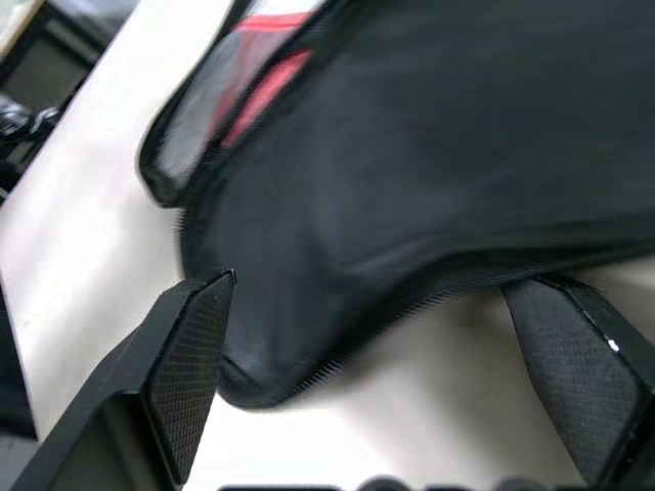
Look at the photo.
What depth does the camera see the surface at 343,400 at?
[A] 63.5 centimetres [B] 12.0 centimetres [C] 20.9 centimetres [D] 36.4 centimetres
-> B
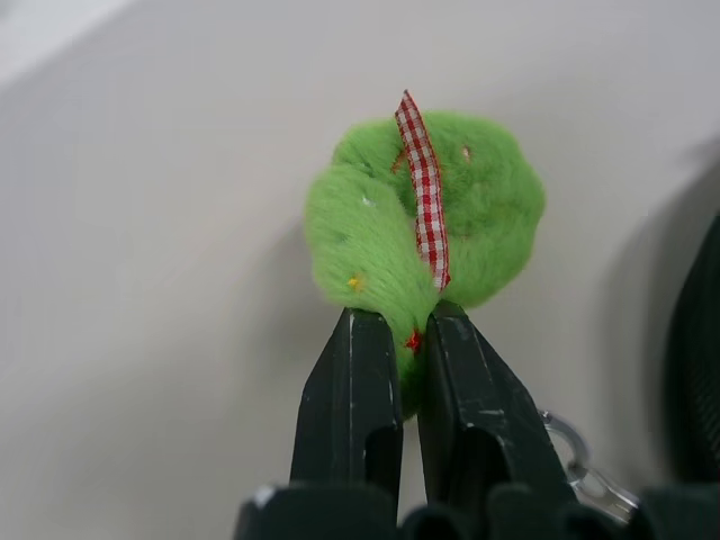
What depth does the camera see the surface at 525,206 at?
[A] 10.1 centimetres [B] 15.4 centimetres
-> A
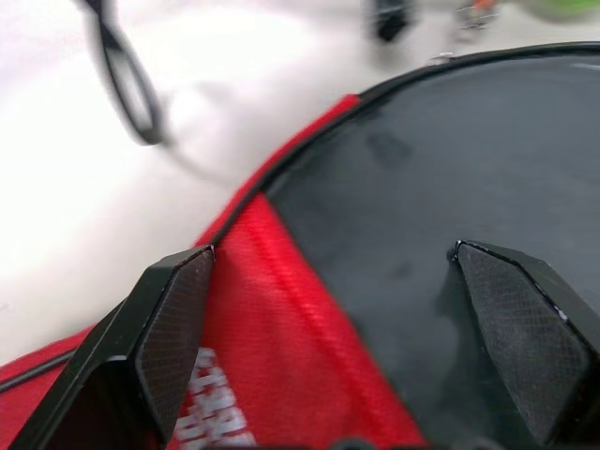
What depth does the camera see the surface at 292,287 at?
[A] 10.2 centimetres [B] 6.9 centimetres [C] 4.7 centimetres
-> A
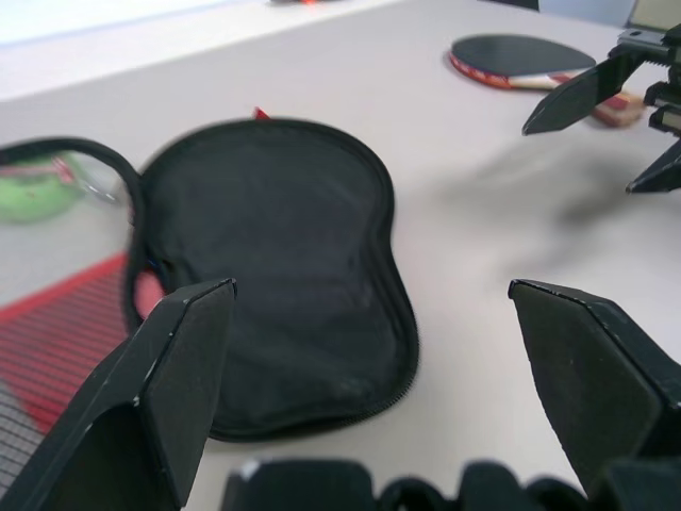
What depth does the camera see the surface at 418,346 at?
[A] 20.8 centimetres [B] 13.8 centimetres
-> A
